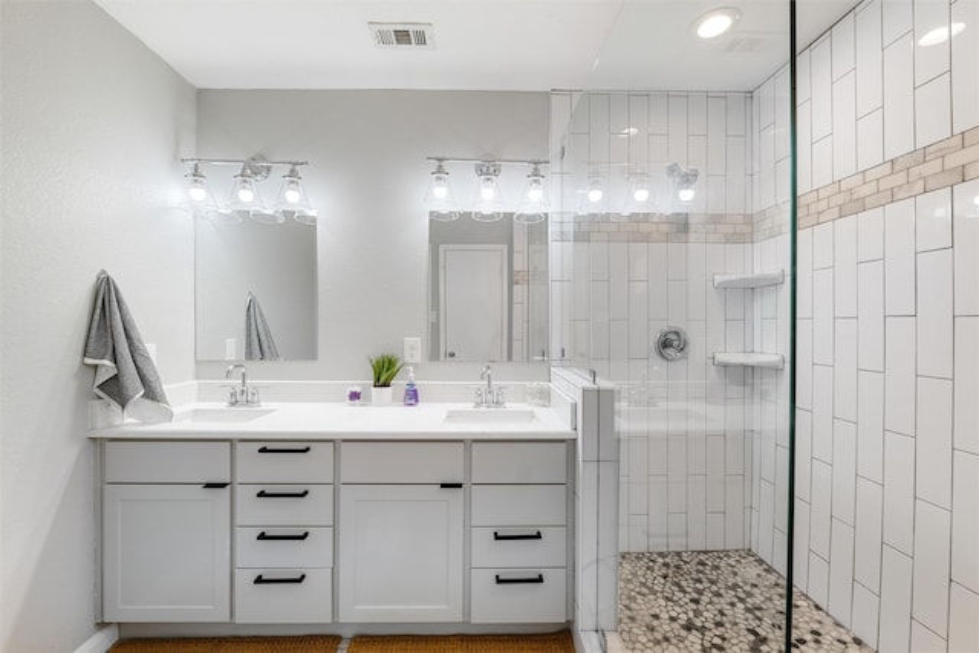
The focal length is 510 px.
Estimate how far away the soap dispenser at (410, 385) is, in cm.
233.4
